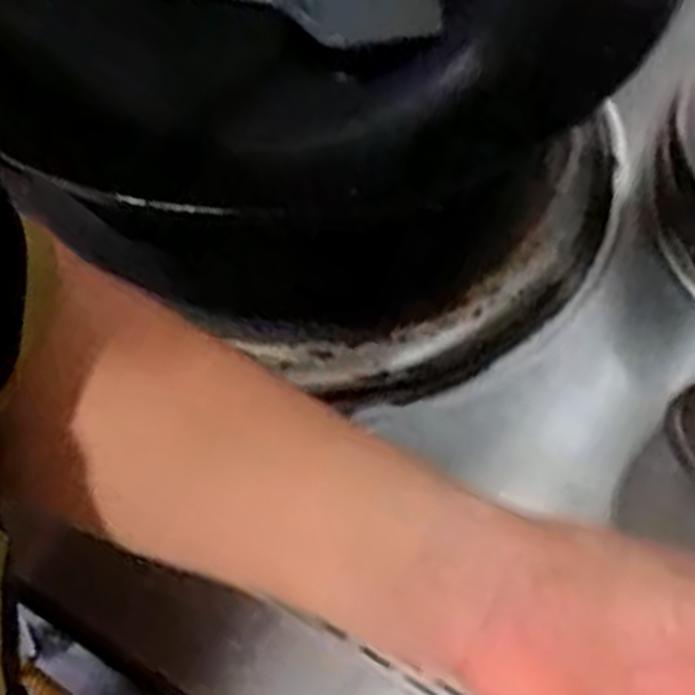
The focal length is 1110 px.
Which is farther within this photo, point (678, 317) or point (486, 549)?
point (678, 317)

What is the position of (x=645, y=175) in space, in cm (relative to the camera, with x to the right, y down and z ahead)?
(19.9, -11.5, 77.2)

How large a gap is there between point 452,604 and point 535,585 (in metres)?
0.029

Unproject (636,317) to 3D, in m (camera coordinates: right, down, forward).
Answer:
(0.191, -0.019, 0.754)

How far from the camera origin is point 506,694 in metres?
0.331

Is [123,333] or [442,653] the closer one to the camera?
[442,653]

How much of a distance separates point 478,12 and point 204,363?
1.677 ft

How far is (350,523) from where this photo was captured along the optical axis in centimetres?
34.1

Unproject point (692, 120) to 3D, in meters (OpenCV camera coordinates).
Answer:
(0.216, -0.142, 0.725)

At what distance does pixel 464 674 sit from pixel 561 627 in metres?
0.040

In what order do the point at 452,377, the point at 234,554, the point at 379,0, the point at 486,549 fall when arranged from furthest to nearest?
the point at 379,0 > the point at 452,377 > the point at 234,554 > the point at 486,549

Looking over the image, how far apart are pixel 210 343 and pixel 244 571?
8.1cm

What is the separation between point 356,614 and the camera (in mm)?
347

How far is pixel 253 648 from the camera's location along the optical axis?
0.529 m

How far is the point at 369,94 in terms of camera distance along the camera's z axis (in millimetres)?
696

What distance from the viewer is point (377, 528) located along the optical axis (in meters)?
0.337

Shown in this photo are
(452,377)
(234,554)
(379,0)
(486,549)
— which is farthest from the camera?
(379,0)

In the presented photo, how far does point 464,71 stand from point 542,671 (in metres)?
0.430

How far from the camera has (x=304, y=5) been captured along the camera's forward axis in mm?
709

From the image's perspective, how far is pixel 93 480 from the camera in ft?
1.222

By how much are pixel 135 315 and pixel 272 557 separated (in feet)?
0.337

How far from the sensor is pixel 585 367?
766mm
